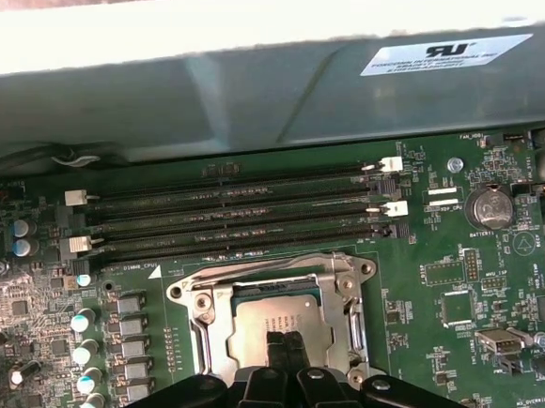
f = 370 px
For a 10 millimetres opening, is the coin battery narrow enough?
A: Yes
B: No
B
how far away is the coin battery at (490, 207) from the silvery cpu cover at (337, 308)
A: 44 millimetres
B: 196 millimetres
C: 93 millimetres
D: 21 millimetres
C
